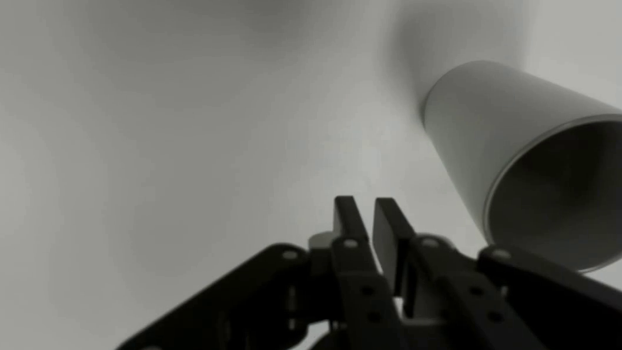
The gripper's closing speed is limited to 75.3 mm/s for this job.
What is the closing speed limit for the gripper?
75.3 mm/s
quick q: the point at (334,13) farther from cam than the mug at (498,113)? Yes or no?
Yes.
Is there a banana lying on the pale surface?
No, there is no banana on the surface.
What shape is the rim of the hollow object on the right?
Round
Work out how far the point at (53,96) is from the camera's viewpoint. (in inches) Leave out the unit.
11.8
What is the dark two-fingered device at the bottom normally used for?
Gripping and picking things up
